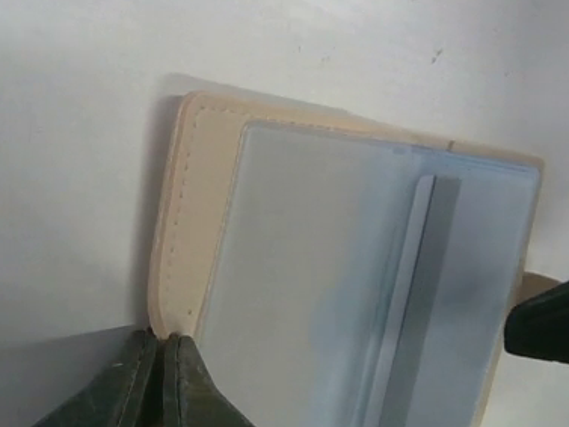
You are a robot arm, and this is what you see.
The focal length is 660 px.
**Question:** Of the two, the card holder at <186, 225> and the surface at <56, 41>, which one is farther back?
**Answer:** the card holder at <186, 225>

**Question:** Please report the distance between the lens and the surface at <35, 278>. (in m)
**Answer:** about 0.126 metres

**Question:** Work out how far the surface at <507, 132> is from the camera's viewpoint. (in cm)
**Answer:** about 23.0 centimetres

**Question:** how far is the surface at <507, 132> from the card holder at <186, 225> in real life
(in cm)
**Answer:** about 12.9 centimetres

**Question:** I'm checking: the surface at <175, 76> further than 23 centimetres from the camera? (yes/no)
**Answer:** no

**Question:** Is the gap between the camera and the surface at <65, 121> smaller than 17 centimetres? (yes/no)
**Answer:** yes

